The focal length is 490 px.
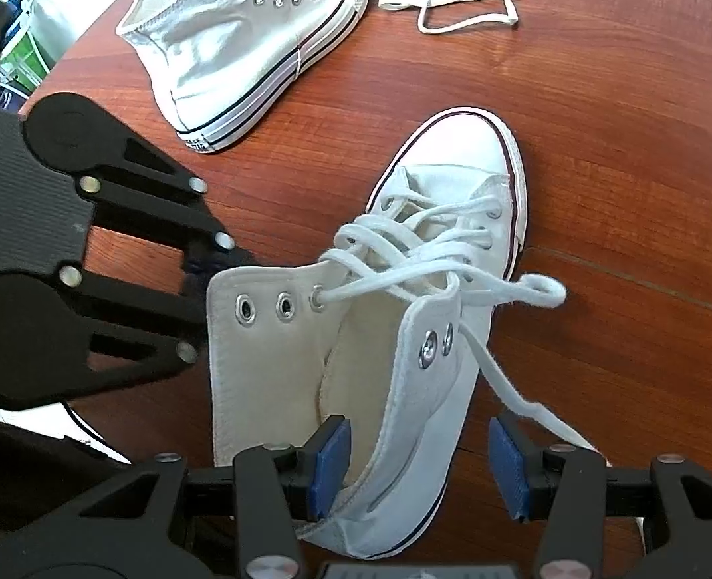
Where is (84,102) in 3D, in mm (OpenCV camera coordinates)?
(-115, -77, 175)

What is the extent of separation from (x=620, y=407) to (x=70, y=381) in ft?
0.786

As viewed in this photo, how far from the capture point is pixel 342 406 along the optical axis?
166mm

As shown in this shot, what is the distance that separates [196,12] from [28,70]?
1437mm

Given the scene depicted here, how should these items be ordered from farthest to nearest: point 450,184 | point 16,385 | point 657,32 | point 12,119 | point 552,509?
1. point 657,32
2. point 450,184
3. point 12,119
4. point 16,385
5. point 552,509

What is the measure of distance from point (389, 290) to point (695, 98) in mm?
285

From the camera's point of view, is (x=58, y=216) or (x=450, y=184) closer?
(x=58, y=216)

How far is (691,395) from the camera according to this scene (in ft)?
0.686

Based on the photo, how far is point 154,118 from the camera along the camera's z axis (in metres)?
0.440

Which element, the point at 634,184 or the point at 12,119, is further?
the point at 634,184

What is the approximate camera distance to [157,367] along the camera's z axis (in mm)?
157

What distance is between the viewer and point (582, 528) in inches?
2.34

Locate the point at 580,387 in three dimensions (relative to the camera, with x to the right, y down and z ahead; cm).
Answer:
(11.3, 5.0, 23.1)

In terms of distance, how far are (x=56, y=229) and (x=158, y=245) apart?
21.5cm

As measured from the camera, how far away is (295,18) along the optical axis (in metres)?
0.363

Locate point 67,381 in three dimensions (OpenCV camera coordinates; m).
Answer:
(-0.090, 0.027, 0.134)

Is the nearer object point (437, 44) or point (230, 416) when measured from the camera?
point (230, 416)

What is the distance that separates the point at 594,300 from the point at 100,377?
0.772 ft

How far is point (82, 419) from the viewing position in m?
0.322

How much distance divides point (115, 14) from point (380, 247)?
0.725m

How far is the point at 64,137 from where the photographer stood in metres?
0.165

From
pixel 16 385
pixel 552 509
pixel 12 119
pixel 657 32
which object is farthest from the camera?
pixel 657 32

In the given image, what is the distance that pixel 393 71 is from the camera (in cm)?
36.3
